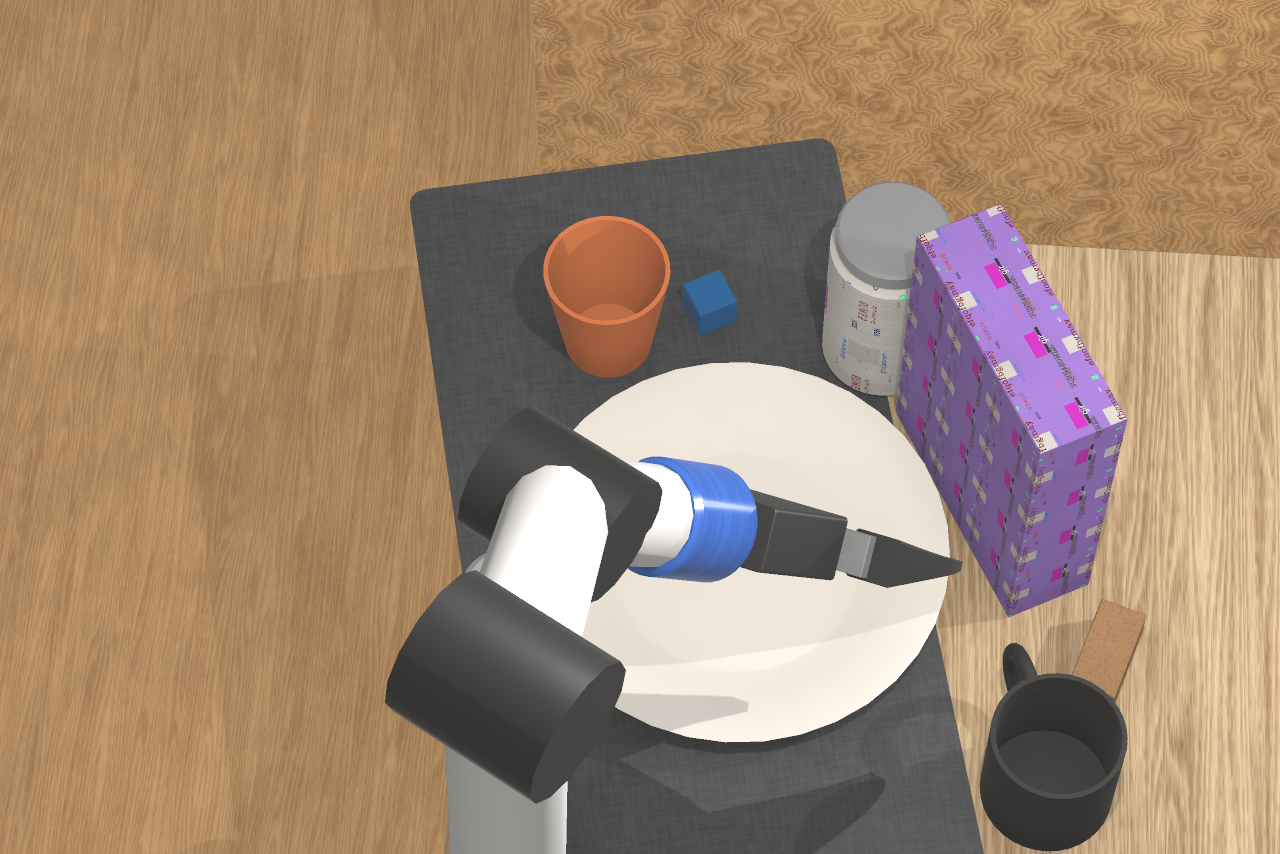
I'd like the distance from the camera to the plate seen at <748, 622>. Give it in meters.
About 2.24 meters.
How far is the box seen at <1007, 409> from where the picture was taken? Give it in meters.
2.09 meters.
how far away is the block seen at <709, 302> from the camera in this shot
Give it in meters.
Its depth is about 2.33 meters.
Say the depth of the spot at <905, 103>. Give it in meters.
Estimated at 2.69 meters.
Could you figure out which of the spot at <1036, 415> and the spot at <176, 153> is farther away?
Farther: the spot at <176, 153>
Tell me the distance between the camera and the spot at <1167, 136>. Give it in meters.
It's 2.71 meters away.
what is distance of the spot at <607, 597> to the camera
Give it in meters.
It's 2.25 meters away.
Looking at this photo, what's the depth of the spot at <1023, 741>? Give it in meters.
2.21 meters, roughly.
